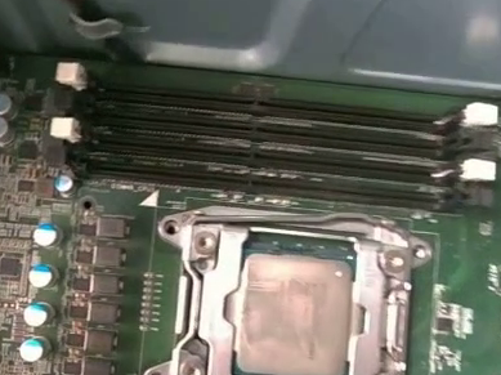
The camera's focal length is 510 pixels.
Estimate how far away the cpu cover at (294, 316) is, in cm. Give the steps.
True span ≈ 8.3 cm
Edges: (178, 309), (407, 324)
Span in pixels = sqrt((407 - 178)^2 + (324 - 309)^2) = 229 px
Distance from the camera = focal length * true span / span in pixels = 510 * 8.3 / 229 = 18.5 cm
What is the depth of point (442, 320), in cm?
18.9
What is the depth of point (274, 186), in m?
0.193
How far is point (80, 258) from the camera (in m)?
0.189
